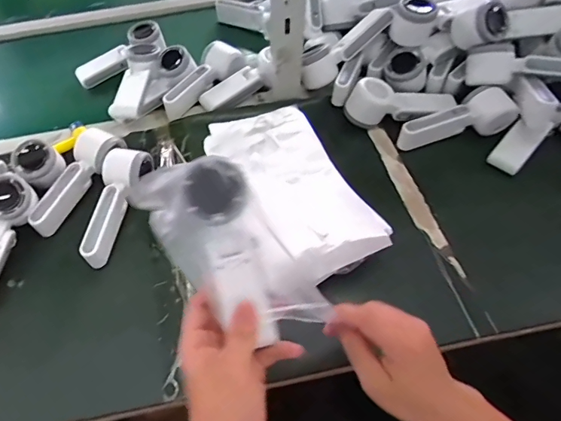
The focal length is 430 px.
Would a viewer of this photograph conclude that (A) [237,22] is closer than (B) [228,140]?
No

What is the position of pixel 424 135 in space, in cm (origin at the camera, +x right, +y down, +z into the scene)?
(20.2, -10.7, 64.0)

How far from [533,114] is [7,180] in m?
0.711

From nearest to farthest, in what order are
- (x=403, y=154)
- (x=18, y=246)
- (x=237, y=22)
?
(x=18, y=246), (x=403, y=154), (x=237, y=22)

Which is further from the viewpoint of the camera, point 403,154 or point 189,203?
point 403,154

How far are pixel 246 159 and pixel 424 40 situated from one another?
0.345 m

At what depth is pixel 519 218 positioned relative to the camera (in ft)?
2.029

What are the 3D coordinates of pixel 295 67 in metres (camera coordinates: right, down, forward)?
(0.021, -0.218, 0.655)

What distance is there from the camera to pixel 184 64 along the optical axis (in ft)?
2.217

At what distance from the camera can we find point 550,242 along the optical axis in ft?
1.975

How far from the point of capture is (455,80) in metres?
0.680

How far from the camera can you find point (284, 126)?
59.2 centimetres

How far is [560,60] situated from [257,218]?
18.95 inches

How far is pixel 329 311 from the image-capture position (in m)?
0.386

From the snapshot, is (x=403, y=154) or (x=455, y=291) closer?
(x=455, y=291)

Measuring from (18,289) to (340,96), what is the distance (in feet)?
1.736

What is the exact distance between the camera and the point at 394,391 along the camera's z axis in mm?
377

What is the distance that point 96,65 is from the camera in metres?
0.726

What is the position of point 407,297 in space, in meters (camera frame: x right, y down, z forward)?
(0.151, 0.105, 0.550)

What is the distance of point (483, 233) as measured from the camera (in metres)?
0.621

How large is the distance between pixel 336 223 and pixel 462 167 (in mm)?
240

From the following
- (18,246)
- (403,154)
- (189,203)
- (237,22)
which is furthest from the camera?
(237,22)

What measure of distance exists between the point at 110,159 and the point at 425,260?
1.410 feet
